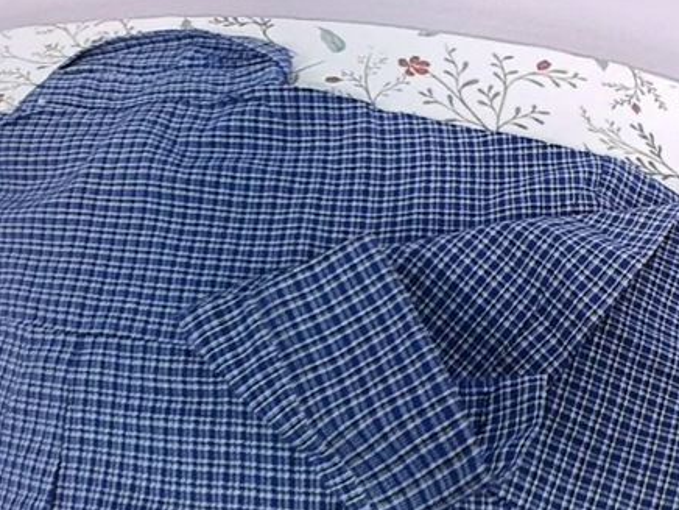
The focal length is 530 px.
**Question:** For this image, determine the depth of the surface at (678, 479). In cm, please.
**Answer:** 16.2cm.

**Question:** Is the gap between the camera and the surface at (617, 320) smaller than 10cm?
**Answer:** Nope.

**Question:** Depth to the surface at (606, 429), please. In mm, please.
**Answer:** 184mm.

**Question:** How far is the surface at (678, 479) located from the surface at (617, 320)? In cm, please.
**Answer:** 7.2cm.

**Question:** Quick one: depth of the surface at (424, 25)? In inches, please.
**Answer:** 12.8in.

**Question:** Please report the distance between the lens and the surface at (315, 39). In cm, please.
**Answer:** 32.1cm.

